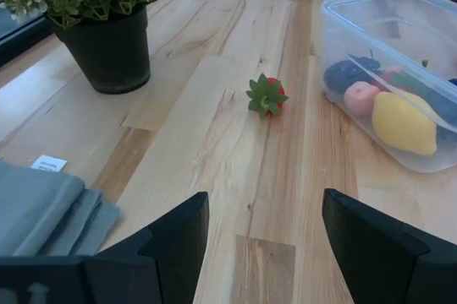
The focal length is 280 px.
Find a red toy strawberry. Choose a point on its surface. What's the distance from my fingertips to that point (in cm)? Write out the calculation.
Where the fingertips would meet: pixel (264, 202), depth: about 11.0 cm
Red toy strawberry: pixel (267, 93), depth: about 25.3 cm
Ahead = object depth - fingertip depth = 25.3 - 11.0 = 14.3 cm
Right of the fingertips: about 1.6 cm
Down from the fingertips: about -7.6 cm
Straight-line distance = sqrt(ahead^2 + right^2 + down^2) = sqrt(14.3^2 + 1.6^2 + (-7.6)^2) = 16.3 cm
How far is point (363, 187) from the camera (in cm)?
21.3
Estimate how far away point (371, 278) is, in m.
0.073
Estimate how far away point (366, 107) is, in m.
0.235
